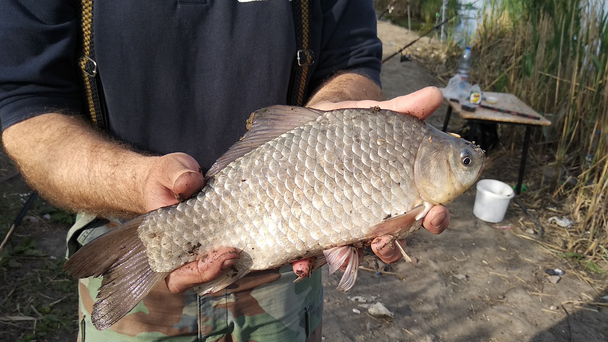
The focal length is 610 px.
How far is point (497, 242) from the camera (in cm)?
218.1
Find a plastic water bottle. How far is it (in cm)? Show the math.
Location: (464, 75)
Endpoints: (463, 100), (467, 46)
Size in pixels = √((467 − 463)² + (100 − 46)²) = 54 px
True size ≈ 27.0 cm
Depth = focal length × true size ÷ size in pixels = 610 × 27.0 ÷ 54 = 305.0 cm
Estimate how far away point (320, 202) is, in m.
1.00
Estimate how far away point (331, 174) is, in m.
1.00
